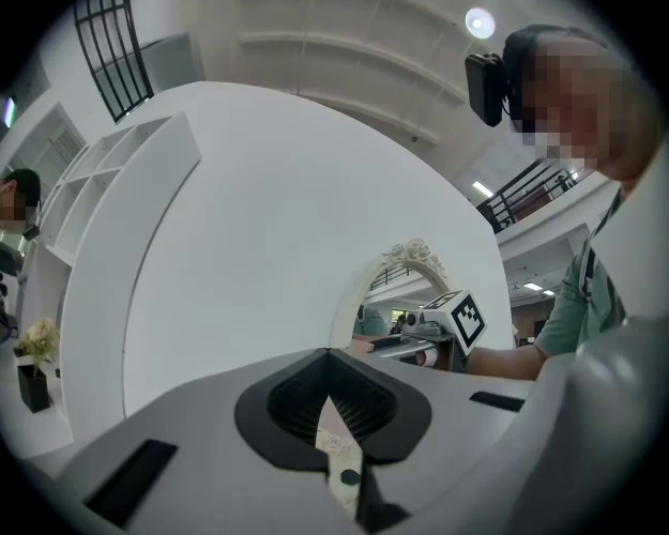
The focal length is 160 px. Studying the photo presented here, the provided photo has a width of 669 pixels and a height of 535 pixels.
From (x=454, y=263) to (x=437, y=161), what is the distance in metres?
4.87

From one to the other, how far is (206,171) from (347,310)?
2.537ft

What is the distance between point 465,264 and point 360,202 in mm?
529

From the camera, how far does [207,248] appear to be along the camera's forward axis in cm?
42.4

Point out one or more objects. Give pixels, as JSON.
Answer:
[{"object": "mirror", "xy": [414, 258]}]

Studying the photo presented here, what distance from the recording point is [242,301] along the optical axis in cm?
40.1

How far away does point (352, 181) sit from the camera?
0.62m

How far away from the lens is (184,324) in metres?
0.34

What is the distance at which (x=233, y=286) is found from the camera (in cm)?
40.8

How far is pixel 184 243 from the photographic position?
412mm

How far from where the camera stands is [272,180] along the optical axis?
54.6 centimetres

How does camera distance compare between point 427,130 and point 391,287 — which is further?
point 427,130

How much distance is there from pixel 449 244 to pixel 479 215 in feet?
1.70

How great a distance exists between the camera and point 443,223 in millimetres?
659

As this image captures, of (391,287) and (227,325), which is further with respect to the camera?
(391,287)

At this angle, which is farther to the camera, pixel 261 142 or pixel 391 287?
pixel 261 142

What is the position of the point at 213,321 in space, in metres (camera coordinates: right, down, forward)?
(-0.330, 0.148, 0.367)

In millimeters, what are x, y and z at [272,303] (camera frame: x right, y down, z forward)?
(-168, 97, 415)
